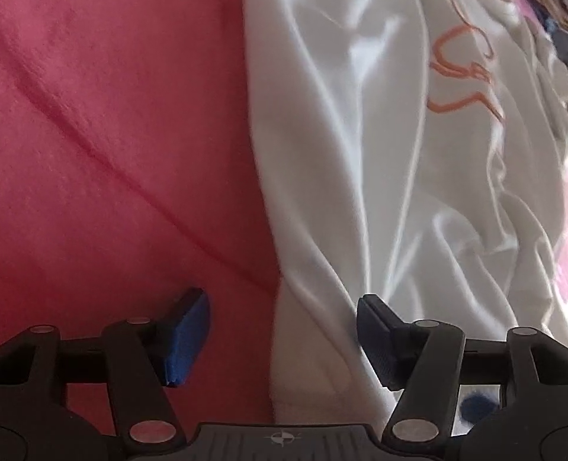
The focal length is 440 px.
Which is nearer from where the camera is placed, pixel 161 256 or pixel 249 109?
pixel 161 256

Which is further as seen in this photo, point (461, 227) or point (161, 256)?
point (461, 227)

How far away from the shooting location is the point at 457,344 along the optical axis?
91 millimetres

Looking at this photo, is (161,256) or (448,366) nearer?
(448,366)

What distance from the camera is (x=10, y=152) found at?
112mm

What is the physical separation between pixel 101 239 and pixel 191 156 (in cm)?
4.5

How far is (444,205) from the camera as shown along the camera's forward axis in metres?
0.26

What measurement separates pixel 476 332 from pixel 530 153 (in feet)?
0.58

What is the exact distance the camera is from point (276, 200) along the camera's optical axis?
0.16m

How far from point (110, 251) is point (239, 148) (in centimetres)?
6.5

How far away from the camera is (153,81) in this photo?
0.15 m

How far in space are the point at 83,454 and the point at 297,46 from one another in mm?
162

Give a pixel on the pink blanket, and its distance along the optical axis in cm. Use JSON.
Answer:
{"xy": [34, 94], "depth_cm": 11.8}

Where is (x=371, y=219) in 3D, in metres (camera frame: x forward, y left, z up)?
(0.206, -0.041, 0.005)

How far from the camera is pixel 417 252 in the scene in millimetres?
233

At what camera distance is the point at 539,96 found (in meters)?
0.40

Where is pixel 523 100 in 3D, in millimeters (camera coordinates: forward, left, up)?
(366, -229, 120)

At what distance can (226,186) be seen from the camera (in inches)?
6.40
